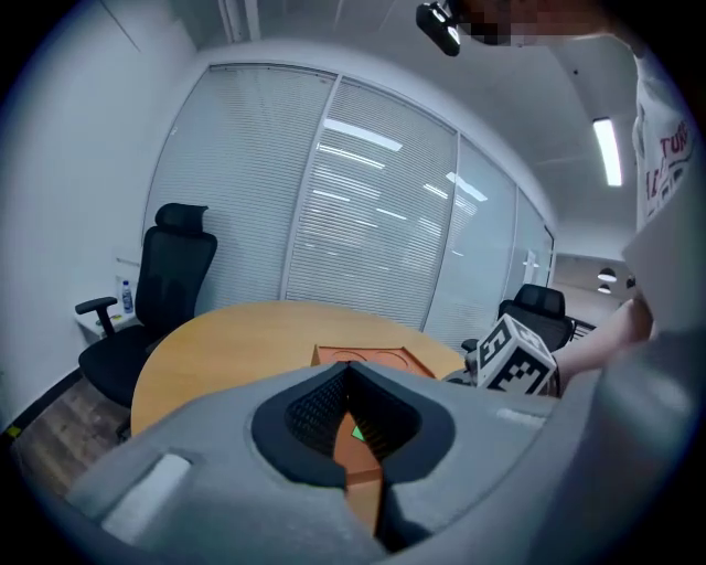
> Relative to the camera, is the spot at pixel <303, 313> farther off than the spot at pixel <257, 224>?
nope
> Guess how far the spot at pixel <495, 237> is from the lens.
about 1.334 m
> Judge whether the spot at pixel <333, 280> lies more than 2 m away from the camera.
nope
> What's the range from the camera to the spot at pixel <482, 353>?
about 0.161 m
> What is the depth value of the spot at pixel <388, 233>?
about 1.066 m
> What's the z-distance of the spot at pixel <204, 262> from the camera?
about 0.667 m
